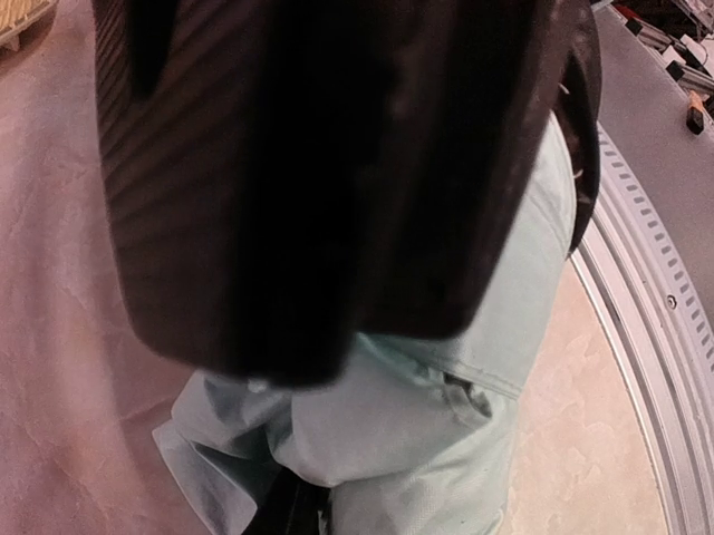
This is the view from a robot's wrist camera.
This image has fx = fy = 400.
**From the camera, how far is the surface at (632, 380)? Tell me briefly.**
Measured from the camera, the surface at (632, 380) is 179 mm away.

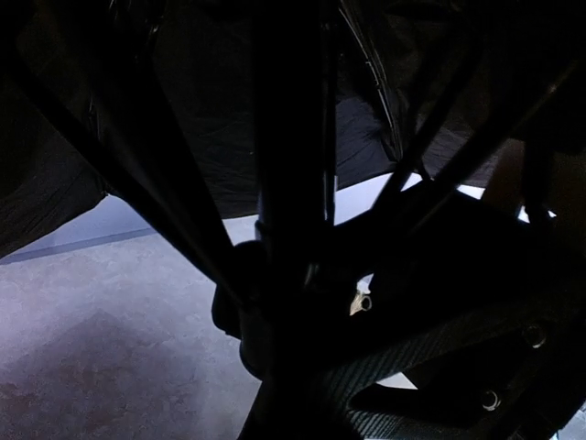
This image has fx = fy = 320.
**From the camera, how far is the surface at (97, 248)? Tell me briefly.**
Measured from the camera, the surface at (97, 248) is 455 mm away.

